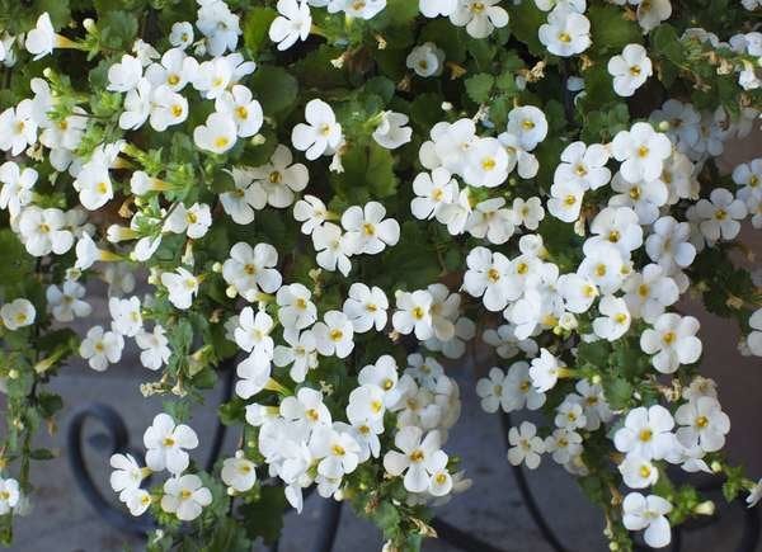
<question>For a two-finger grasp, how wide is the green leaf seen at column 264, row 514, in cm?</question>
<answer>1.5 centimetres</answer>
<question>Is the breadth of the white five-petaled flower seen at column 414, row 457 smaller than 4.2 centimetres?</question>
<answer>Yes</answer>
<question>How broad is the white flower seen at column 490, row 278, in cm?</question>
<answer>2.0 centimetres</answer>
